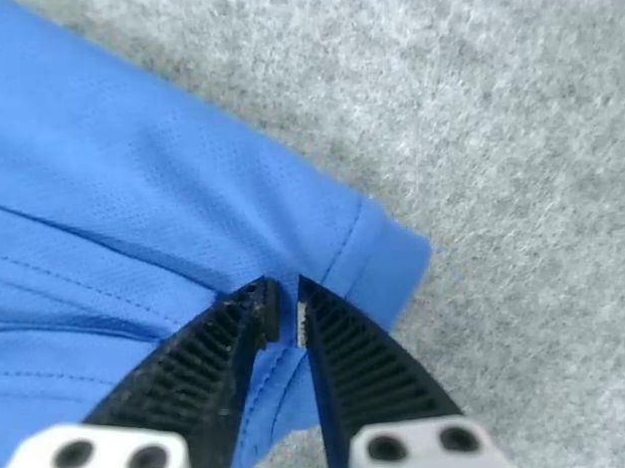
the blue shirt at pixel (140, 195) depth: 11cm
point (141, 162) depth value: 11cm
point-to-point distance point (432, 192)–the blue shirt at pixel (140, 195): 8cm
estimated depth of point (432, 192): 12cm
